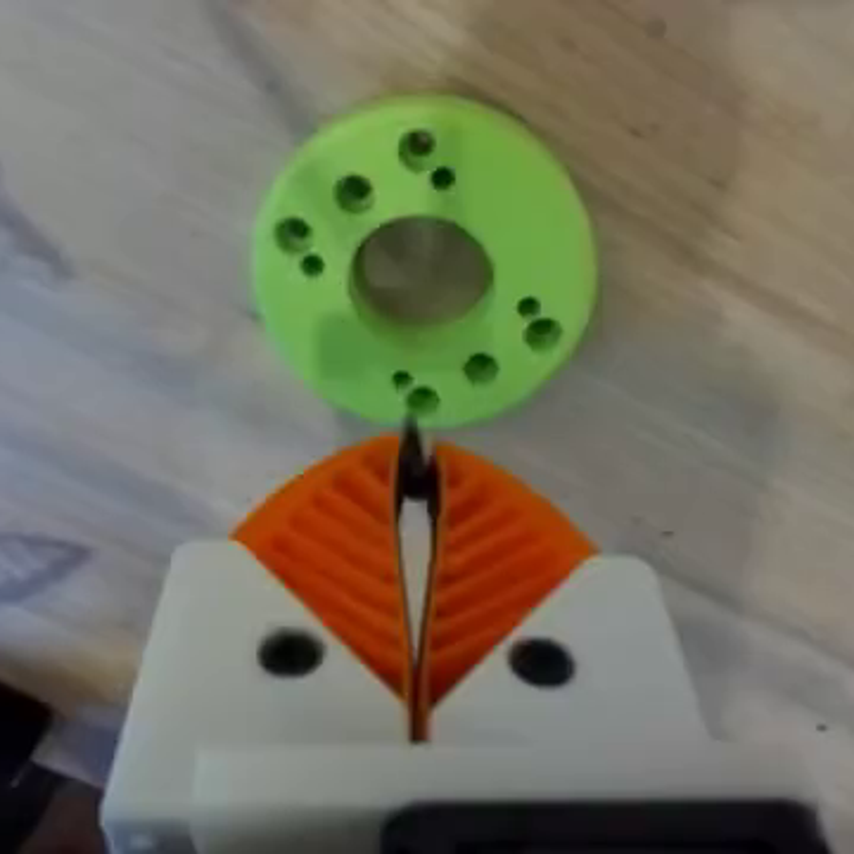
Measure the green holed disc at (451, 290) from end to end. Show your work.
True size ~ 8.7 cm
Edge pixels: (306, 144), (542, 381)
Apparent size = sqrt((542 - 306)**2 + (381 - 144)**2) = 334 px
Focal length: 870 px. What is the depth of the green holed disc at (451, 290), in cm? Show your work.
Depth = focal length * true size / apparent size = 870 * 8.7 / 334 = 22.7 cm
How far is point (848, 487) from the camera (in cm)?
27.0
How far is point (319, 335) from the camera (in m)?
0.235
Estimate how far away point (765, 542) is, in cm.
28.3
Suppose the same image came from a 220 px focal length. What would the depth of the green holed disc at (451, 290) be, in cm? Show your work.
Depth = focal length * true size / apparent size = 220 * 8.7 / 334 = 5.7 cm
